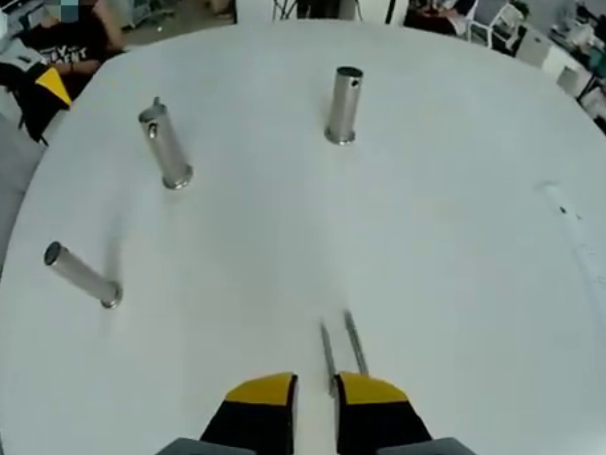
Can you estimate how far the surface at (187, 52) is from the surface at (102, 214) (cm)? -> Approximately 30.6 cm.
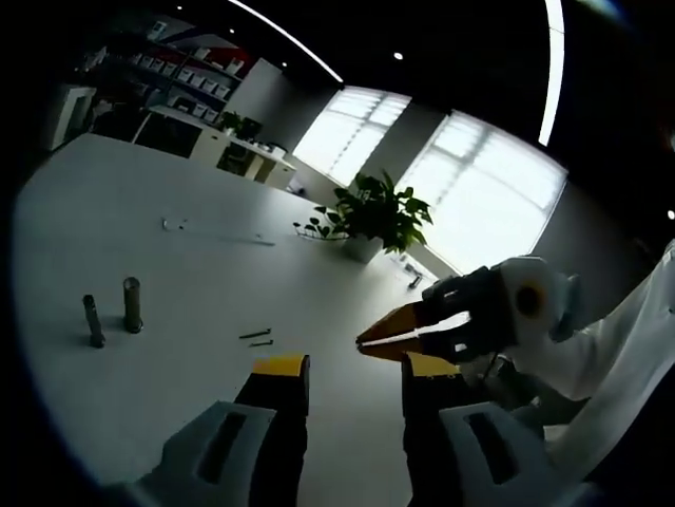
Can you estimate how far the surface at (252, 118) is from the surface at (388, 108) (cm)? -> Approximately 317.5 cm.
